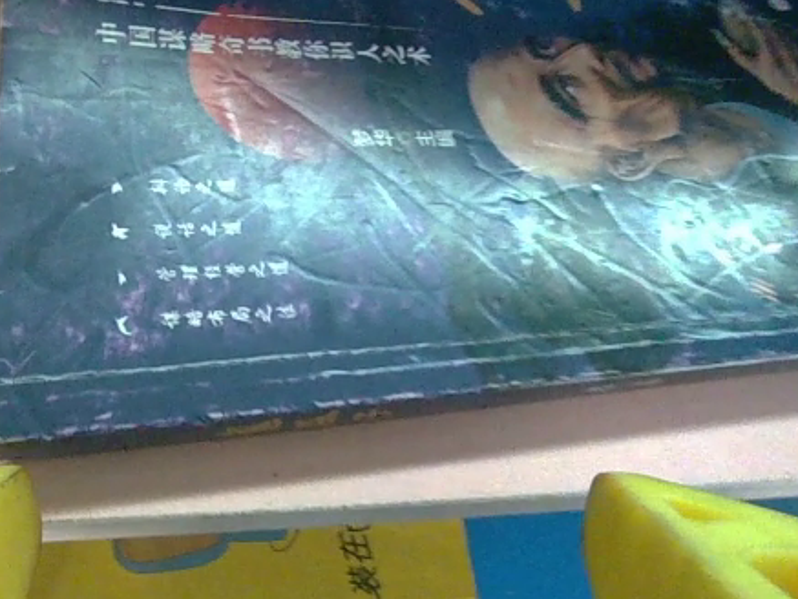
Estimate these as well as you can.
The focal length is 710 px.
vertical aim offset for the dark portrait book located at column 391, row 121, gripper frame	3.1 cm up
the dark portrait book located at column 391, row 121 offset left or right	1.6 cm right
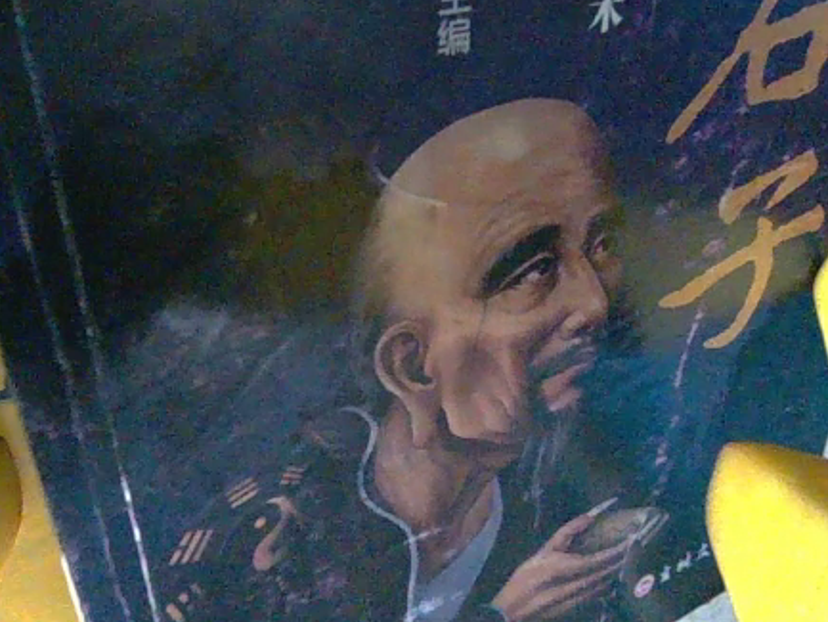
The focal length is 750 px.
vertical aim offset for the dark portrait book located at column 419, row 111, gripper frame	4.4 cm up
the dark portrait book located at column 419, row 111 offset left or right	0.6 cm right
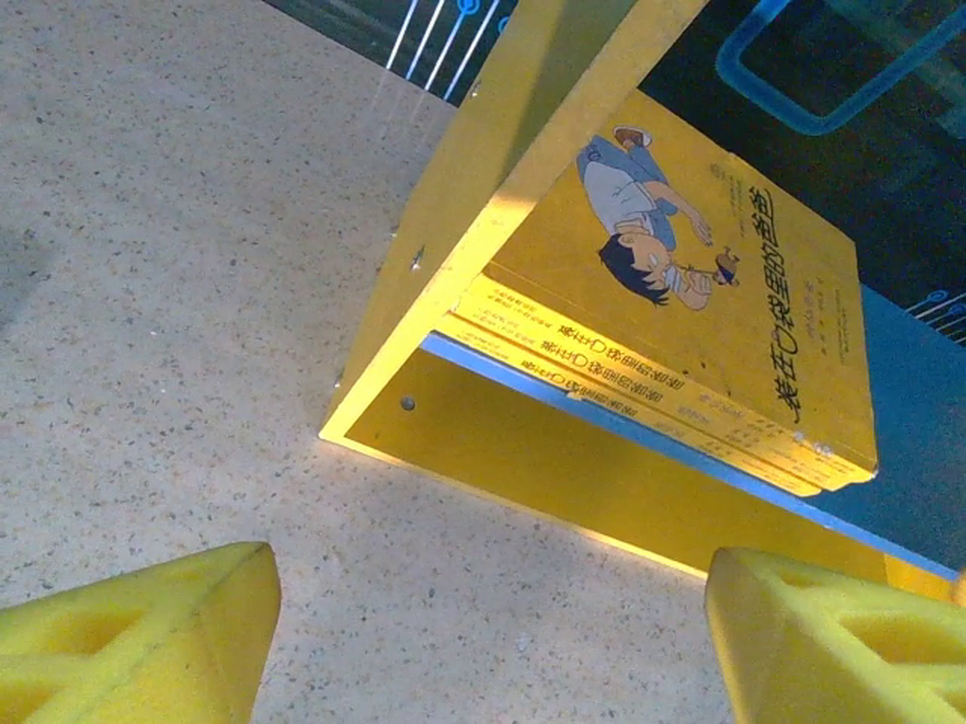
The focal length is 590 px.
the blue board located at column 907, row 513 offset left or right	23.5 cm right
